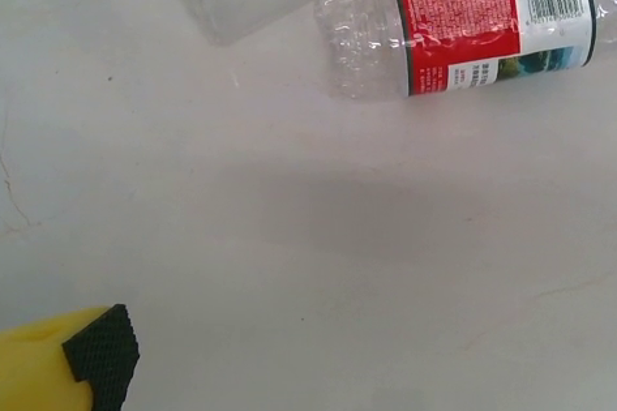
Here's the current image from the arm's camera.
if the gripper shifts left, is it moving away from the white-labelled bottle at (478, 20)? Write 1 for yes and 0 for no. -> 1
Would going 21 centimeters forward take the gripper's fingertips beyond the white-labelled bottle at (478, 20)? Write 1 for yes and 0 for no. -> 1
